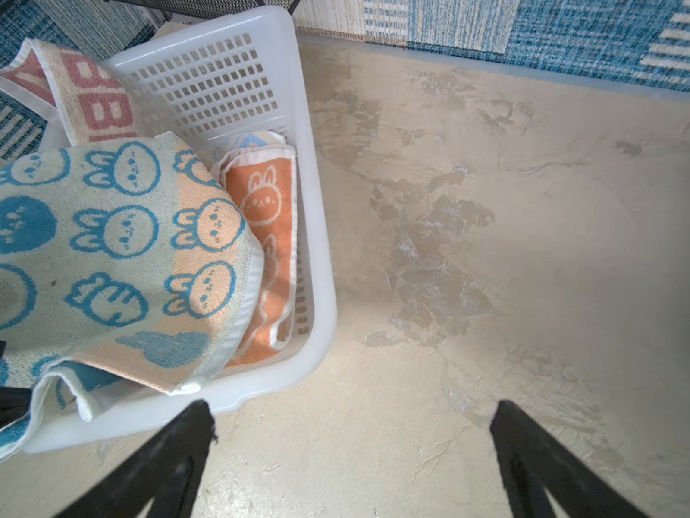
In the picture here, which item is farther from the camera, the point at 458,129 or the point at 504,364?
the point at 458,129

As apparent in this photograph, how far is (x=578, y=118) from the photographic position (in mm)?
306

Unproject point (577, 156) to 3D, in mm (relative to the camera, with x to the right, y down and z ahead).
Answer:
(239, -99, 292)

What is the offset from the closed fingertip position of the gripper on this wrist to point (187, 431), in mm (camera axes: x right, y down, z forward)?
(-46, -4, -11)

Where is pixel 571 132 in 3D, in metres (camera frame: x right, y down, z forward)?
(0.242, -0.126, 0.302)

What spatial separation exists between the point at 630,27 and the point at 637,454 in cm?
38.3

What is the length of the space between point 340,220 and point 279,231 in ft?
0.218

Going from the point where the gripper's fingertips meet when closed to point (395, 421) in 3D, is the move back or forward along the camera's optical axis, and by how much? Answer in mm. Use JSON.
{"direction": "forward", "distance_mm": 147}

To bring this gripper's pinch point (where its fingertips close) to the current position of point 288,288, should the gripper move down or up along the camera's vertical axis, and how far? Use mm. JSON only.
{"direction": "up", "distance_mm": 24}

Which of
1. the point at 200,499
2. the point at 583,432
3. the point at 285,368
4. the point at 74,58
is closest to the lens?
the point at 285,368

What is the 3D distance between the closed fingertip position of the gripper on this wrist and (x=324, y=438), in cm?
18.0

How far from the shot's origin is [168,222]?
275 millimetres

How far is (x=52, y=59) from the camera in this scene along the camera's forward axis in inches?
10.91

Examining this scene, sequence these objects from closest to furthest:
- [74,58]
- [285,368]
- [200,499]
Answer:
[285,368], [200,499], [74,58]

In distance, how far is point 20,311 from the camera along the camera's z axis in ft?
0.768

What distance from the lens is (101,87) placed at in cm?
30.3

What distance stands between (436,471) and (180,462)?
0.691ft

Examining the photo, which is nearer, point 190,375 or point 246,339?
point 190,375

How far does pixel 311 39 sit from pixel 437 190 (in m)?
0.316

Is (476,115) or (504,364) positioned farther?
(476,115)

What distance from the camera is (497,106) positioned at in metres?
0.332

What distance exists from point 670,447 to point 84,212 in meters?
0.497

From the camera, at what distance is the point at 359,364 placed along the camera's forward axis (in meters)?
0.264

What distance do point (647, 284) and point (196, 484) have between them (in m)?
0.338

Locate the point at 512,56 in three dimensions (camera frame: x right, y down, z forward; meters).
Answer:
(0.218, -0.246, 0.368)

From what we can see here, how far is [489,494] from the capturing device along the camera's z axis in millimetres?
213

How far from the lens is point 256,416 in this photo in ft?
0.873
